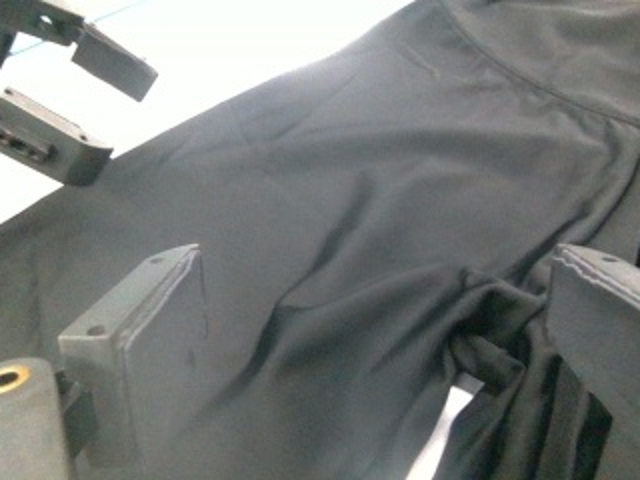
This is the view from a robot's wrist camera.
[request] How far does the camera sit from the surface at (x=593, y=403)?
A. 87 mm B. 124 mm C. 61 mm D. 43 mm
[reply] B
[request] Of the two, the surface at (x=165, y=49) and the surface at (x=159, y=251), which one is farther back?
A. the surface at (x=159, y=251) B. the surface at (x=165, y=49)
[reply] B
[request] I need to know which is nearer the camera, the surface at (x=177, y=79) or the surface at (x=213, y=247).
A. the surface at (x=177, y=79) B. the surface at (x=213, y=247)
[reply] B
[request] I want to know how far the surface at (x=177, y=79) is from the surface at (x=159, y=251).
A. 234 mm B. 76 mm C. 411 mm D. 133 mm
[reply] D
